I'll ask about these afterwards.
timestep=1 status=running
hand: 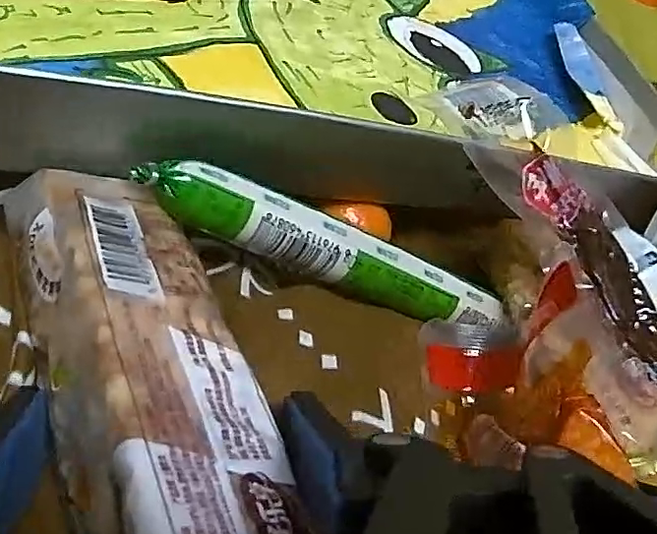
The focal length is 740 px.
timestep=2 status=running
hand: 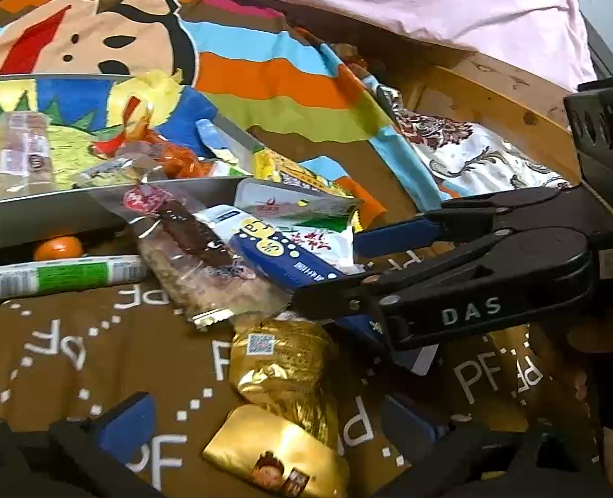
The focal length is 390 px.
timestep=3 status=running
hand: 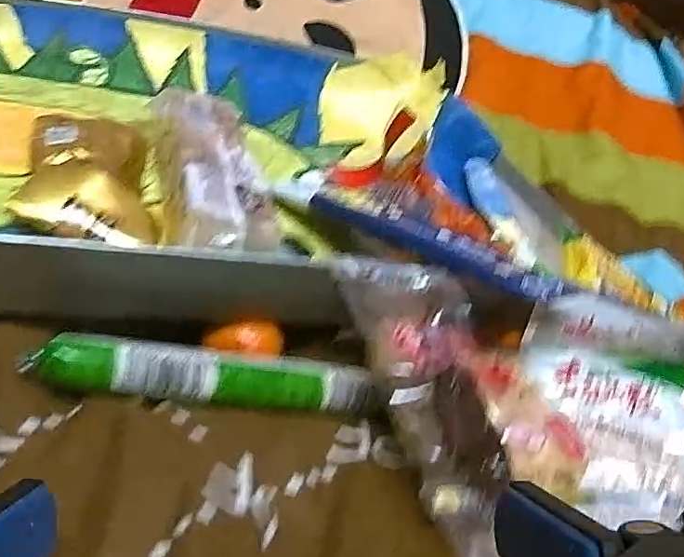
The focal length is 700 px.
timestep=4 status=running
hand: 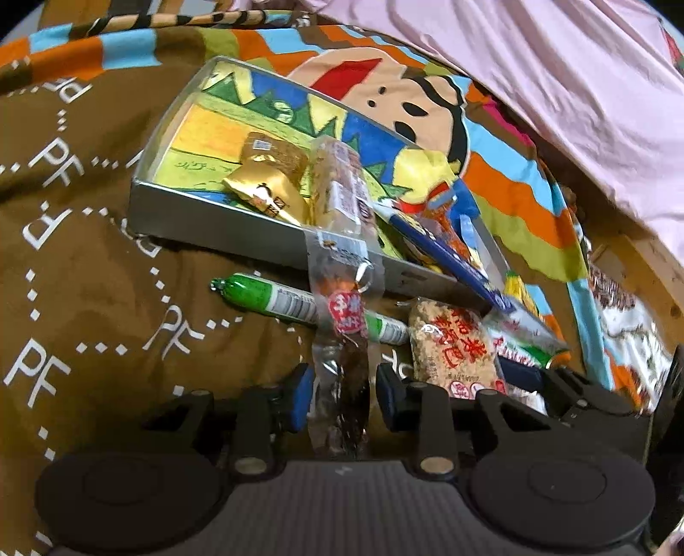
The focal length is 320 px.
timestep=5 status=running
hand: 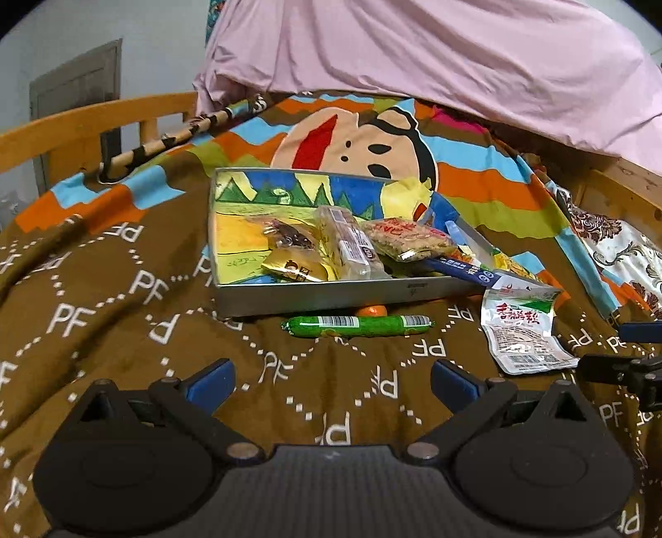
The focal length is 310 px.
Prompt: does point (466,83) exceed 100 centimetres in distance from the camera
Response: no

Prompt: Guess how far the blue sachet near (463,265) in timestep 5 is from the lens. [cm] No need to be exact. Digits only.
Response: 32

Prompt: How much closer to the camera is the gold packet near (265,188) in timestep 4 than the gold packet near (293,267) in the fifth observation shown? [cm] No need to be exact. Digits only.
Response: 9

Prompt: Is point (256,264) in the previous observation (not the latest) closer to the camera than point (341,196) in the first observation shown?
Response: yes

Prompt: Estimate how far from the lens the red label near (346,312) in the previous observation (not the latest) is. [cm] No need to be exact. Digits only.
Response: 16

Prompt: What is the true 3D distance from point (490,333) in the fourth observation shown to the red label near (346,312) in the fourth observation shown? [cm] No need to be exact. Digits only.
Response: 17

